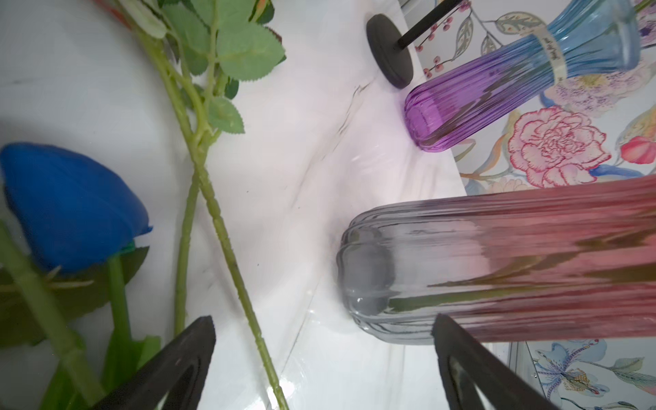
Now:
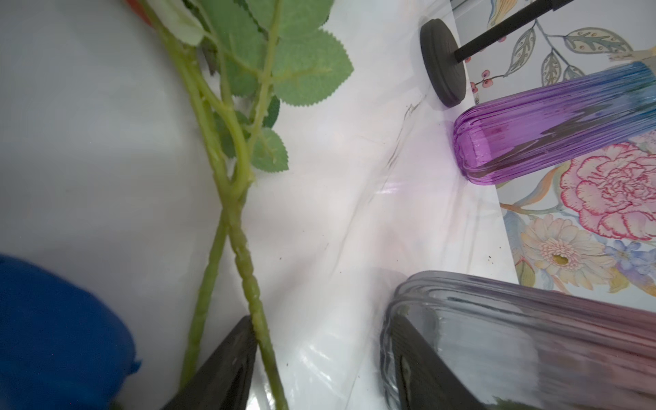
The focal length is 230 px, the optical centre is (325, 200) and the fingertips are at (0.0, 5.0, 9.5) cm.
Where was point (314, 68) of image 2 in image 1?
[251, 51]
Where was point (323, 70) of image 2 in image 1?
[259, 52]
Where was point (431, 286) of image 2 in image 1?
[378, 213]
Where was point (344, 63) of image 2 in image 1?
[275, 45]
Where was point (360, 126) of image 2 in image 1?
[311, 102]
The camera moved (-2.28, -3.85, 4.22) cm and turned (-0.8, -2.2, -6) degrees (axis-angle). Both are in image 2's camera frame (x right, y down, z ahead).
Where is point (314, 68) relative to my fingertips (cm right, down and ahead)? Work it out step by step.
Match in image 1: (251, 51)
Lens distortion: small
Without the rotation = (251, 51) rotated by (0.8, 2.2, 6) degrees = (276, 41)
Shift in x = 276 - 314 = -38 px
Pixels from centre = 276 - 325 = -49 px
Depth = (focal length · move right - pixels from centre · move ahead) / shift = (230 · (-2.28) - (-49) · 4.22) / (-38) = (-524.4 - (-206.78)) / (-38) = -317.62 / (-38) = 8.4 cm
Right of the camera ≈ -0.4 cm
Down from the camera ≈ -4.5 cm
Offset = (right, down, depth) - fingertips = (-0.4, -4.5, 8.4) - (0.0, 5.0, 9.5) = (-0.4, -9.5, -1.1) cm
Between the fingers? no
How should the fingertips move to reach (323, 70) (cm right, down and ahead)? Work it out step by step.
Match in image 1: (259, 52)
Lens distortion: small
Without the rotation = (259, 52) rotated by (0.8, 2.2, 6) degrees = (284, 43)
Shift in x = 284 - 323 = -39 px
Pixels from centre = 284 - 325 = -41 px
Depth = (focal length · move right - pixels from centre · move ahead) / shift = (230 · (-2.28) - (-41) · 4.22) / (-39) = (-524.4 - (-173.02)) / (-39) = -351.38 / (-39) = 9.0 cm
Right of the camera ≈ 0.0 cm
Down from the camera ≈ -4.7 cm
Offset = (right, down, depth) - fingertips = (0.0, -4.7, 9.0) - (0.0, 5.0, 9.5) = (0.0, -9.7, -0.5) cm
Between the fingers? no
